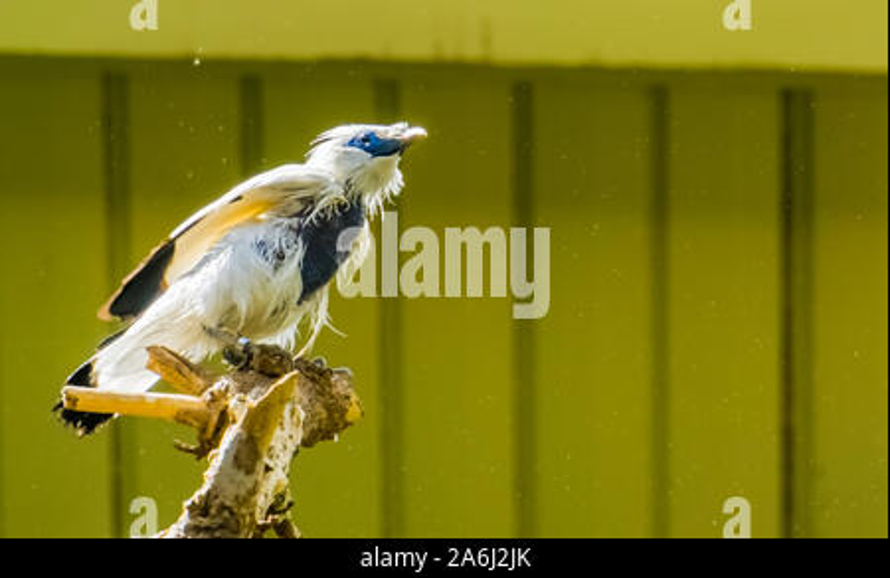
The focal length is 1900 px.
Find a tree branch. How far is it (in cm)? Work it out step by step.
Pixel: (238, 434)
Opposite edges: (68, 406), (360, 414)
Apparent size = √((360 − 68)² + (414 − 406)²) = 292 px
Actual size ≈ 13.8 cm
Distance from the camera = focal length × actual size / apparent size = 1900 × 13.8 / 292 = 89.8 cm
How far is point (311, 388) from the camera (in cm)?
97.4
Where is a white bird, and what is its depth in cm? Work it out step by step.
Pixel: (250, 262)
Opposite edges: (56, 408), (424, 131)
Apparent size = √((424 − 56)² + (408 − 131)²) = 461 px
Actual size ≈ 24.0 cm
Distance from the camera = focal length × actual size / apparent size = 1900 × 24.0 / 461 = 98.9 cm
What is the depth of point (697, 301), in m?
1.232
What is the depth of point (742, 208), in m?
1.230
